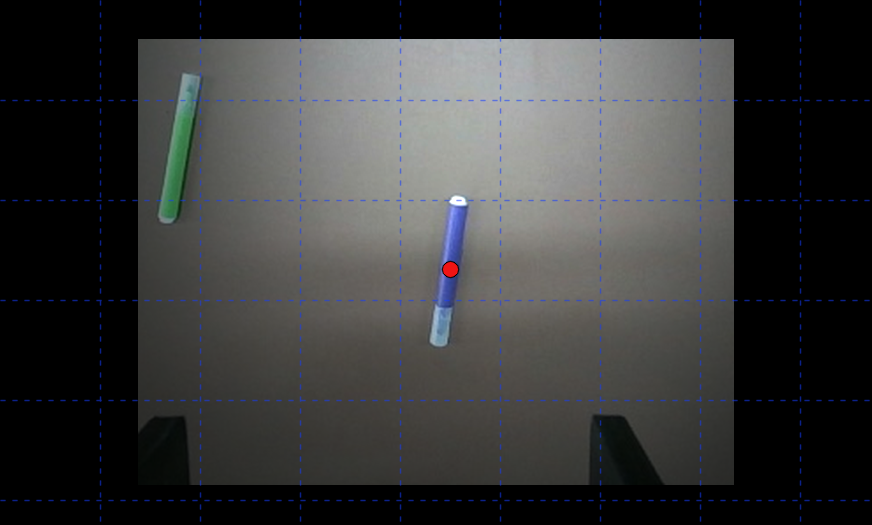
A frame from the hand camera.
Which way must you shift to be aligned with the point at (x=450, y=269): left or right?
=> Right.
